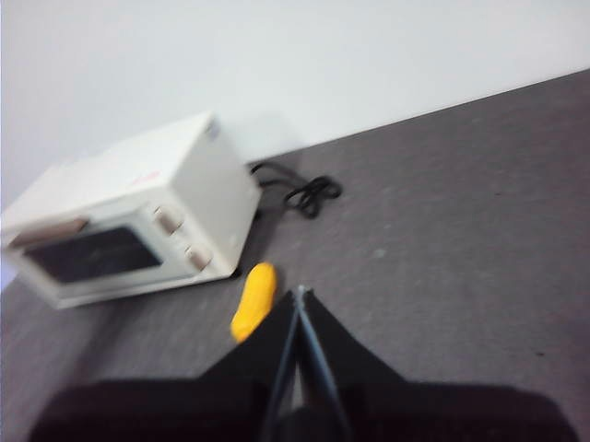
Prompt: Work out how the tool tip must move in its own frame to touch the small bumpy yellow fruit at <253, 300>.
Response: left by 0.062 m, then down by 0.222 m, then forward by 0.351 m

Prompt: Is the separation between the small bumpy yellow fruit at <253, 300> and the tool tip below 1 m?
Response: yes

